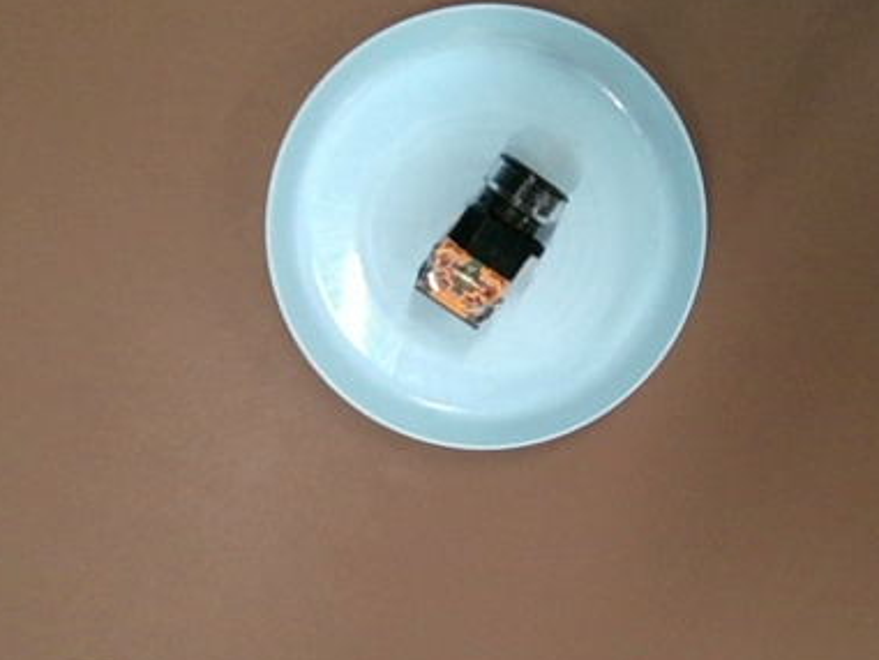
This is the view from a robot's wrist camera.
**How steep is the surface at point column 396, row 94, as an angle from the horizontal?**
10°.

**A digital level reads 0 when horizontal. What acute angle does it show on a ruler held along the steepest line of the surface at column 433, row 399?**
14°.

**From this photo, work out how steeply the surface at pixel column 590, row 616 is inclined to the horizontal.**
0°.

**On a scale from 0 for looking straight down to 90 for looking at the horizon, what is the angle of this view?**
10°.

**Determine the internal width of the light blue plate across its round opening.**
17.5 centimeters.

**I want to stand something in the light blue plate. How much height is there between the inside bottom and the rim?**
1.2 centimeters.

